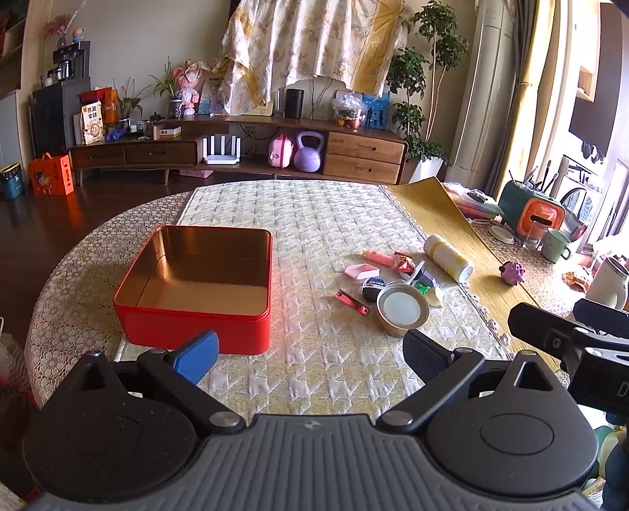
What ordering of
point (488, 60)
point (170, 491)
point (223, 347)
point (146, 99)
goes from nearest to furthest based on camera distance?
point (170, 491)
point (223, 347)
point (488, 60)
point (146, 99)

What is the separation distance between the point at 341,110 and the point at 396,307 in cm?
172.5

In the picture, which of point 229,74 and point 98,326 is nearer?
point 98,326

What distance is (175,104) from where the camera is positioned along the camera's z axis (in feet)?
5.433

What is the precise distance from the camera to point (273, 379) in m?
0.302

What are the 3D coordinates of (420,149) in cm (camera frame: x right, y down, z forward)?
(71.6, -73.9, 174.3)

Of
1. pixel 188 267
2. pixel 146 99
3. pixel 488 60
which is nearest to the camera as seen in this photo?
pixel 188 267

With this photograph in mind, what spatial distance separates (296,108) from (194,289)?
5.944 ft

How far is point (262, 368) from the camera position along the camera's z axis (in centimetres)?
31.3

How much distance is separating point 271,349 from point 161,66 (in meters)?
2.271

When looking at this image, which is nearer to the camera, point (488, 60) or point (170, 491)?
point (170, 491)

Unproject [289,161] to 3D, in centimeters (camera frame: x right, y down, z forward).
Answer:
(-14.1, -66.8, 188.2)

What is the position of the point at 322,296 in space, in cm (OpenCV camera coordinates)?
(1.7, 5.0, 42.6)

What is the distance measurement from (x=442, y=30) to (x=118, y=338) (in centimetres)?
220.1

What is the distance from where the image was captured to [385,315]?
0.379 m

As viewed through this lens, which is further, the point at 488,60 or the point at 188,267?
the point at 488,60

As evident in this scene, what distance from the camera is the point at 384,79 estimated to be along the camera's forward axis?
161.6 cm

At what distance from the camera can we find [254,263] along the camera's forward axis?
0.458m

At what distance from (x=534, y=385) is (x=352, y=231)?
21.43 inches

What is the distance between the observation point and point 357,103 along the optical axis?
5.597ft

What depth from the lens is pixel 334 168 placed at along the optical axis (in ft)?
6.008

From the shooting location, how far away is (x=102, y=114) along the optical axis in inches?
66.92

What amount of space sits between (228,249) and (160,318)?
0.191 metres
